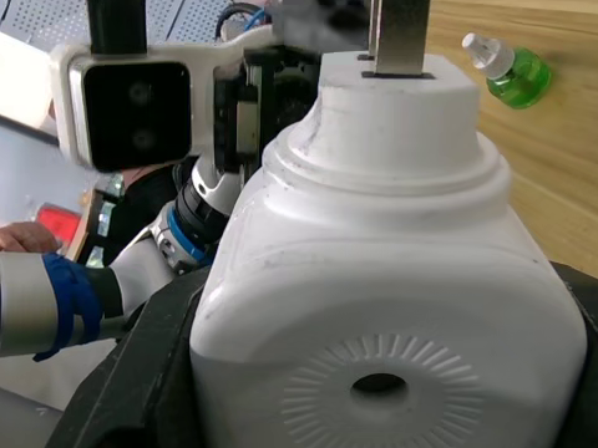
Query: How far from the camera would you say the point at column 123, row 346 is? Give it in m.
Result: 0.070 m.
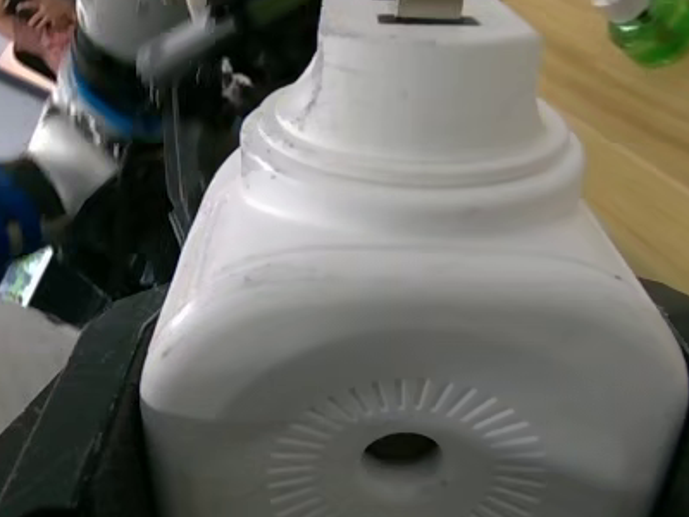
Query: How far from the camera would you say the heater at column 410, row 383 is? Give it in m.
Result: 0.067 m.
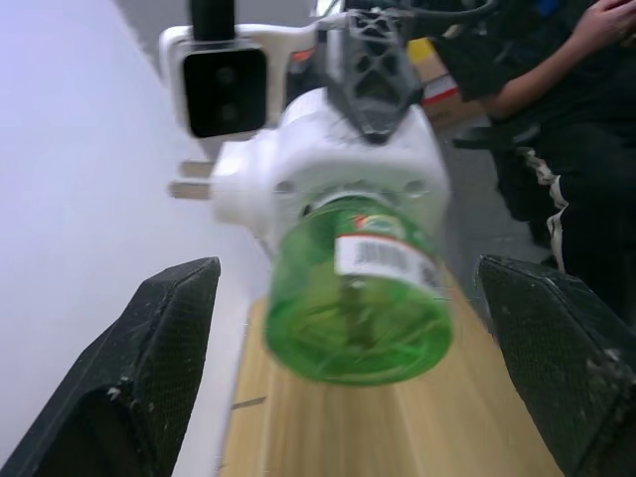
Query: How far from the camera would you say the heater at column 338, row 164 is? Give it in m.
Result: 0.107 m.
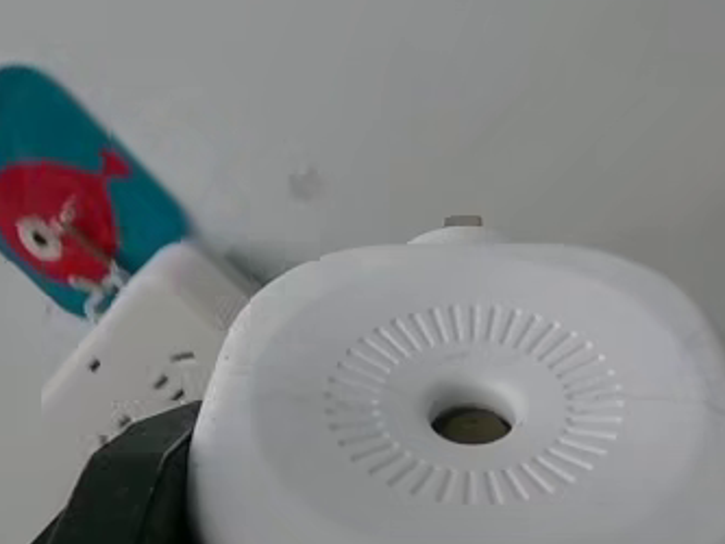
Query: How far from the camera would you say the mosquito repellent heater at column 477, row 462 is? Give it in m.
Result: 0.078 m.
